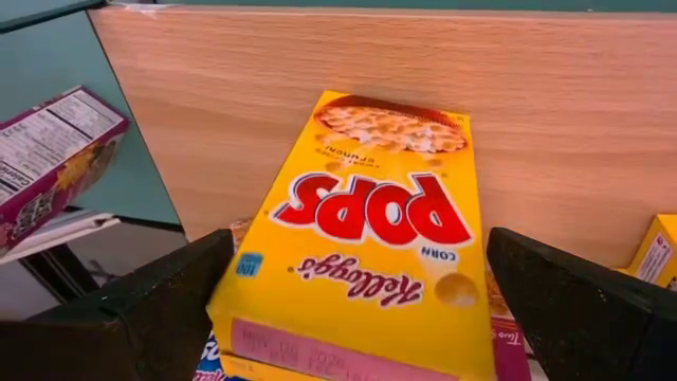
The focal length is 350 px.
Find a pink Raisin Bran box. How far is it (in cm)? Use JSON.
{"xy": [59, 141], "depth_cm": 23.5}
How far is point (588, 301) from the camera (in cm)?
7.5
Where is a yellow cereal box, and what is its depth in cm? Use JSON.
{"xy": [349, 302], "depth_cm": 8.6}
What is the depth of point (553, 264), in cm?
8.6
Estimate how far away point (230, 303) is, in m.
0.08
